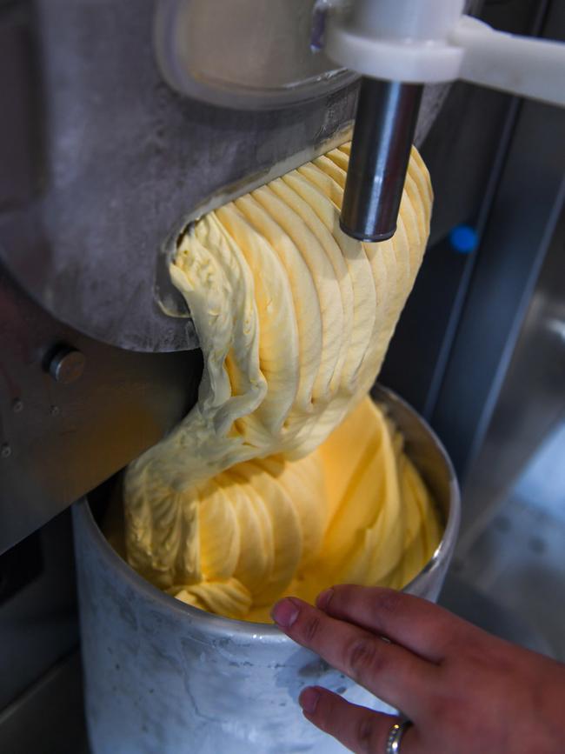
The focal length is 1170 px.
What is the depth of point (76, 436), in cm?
62.1
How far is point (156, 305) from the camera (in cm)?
59.4
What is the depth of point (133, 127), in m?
0.527
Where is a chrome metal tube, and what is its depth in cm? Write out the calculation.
Position in the image: (380, 158)
Edges: (364, 240), (394, 82)
Size in pixels = √((394 - 364)² + (240 - 82)²) = 161 px
Real size ≈ 8.0 cm
Distance from the camera = focal length × real size / size in pixels = 1170 × 8.0 / 161 = 58.1 cm
